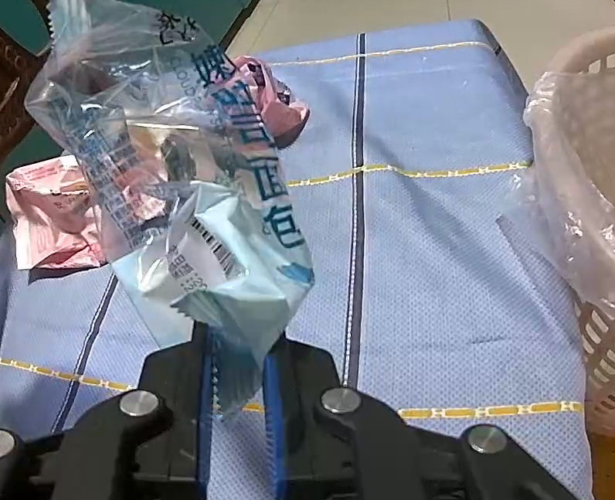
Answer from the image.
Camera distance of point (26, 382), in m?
0.273 m
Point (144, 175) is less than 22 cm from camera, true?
yes
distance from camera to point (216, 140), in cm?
10.4 cm
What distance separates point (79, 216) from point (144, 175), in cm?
26.3 cm
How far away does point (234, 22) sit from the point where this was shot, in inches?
57.2 in
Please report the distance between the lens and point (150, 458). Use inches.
2.8 in
